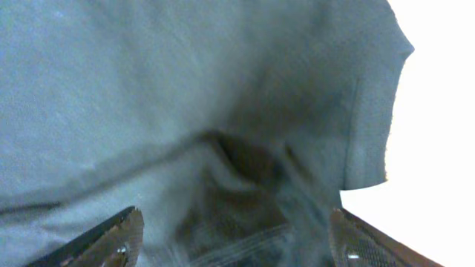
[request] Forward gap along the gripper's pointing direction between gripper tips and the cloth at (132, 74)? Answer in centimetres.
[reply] To be level with the cloth at (132, 74), the gripper must still advance 7.3 cm.
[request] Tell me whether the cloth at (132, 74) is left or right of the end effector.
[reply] Relative to the end effector, the cloth at (132, 74) falls on the left.
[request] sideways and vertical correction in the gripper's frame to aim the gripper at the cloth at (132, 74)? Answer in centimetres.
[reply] To center the cloth at (132, 74) on the tool axis, the gripper moves 6.2 cm left and 4.3 cm up.
